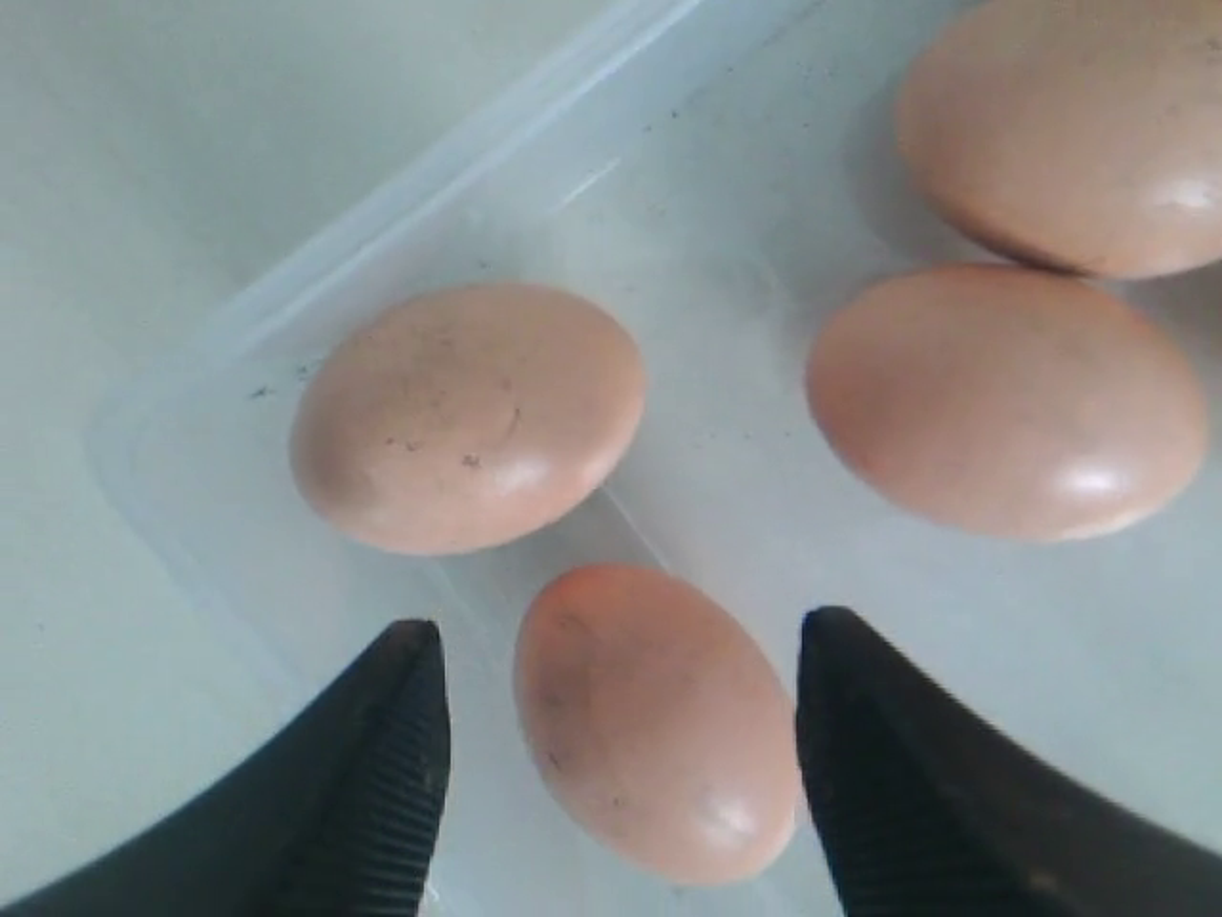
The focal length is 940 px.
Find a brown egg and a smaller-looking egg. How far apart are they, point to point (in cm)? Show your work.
Brown egg: pixel (1007, 402), depth: about 13.4 cm
Smaller-looking egg: pixel (478, 409), depth: about 13.7 cm
Difference in the image plane: about 7.6 cm
Depth difference = 13.7 - 13.4 = 0.3 cm
Total distance = sqrt(difference in the image plane^2 + depth difference^2) = sqrt(7.6^2 + 0.3^2) = 7.6 cm
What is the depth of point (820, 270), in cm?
17.5
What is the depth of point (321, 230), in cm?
18.0
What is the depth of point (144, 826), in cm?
20.4
